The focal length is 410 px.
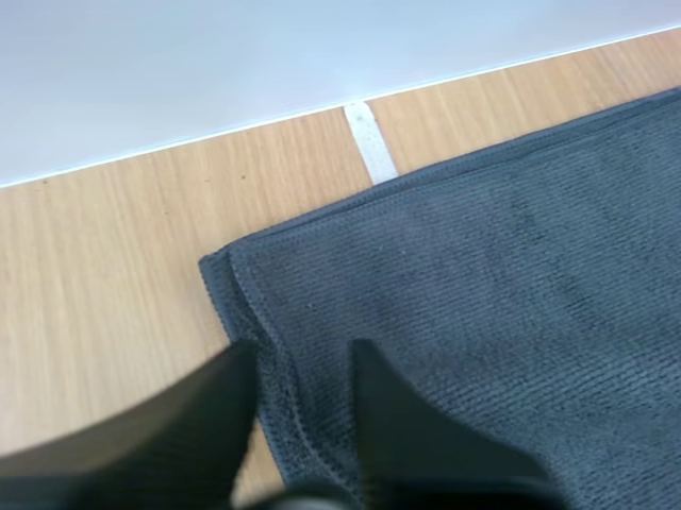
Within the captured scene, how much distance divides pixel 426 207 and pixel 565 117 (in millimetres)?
83

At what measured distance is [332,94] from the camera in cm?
16.5

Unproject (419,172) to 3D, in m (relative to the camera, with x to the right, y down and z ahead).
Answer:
(0.030, -0.033, 0.170)

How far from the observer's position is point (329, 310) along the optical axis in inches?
6.04

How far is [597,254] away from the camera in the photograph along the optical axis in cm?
17.2

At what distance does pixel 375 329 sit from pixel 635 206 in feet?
0.421

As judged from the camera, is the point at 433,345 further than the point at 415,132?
No

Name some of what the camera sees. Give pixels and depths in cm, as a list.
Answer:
- towel (511, 320): 16.1 cm

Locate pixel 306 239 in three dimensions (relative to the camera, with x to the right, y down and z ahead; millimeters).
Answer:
(-15, -5, 157)

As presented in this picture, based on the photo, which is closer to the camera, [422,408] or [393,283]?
[422,408]

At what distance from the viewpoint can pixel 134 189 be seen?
0.514 feet

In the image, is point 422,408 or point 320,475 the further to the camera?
point 320,475

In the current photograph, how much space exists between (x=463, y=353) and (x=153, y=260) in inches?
4.74

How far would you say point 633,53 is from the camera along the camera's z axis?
0.653 feet

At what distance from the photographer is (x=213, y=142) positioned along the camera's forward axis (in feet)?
0.538

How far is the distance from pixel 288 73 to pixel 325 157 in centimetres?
3.6

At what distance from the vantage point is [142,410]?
2.96 inches

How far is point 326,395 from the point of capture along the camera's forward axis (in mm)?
147
